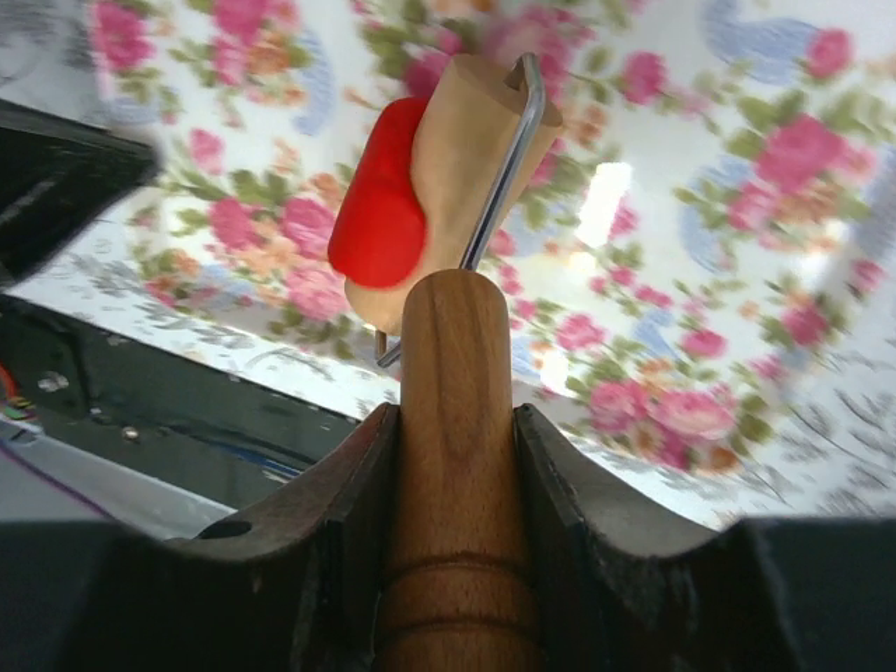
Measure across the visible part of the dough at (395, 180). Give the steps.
Physical size ~ 6.4 cm
Endpoints: (364, 285), (419, 99)
Apparent size = sqrt((419 - 364)**2 + (285 - 99)**2) = 194 px
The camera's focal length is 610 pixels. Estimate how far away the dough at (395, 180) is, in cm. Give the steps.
Distance = focal length * physical size / apparent size = 610 * 6.4 / 194 = 20.1 cm
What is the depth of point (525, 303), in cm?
25.8
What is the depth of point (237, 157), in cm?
25.9
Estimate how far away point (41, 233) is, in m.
0.23
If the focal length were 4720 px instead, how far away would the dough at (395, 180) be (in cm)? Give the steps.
Distance = focal length * physical size / apparent size = 4720 * 6.4 / 194 = 155.7 cm
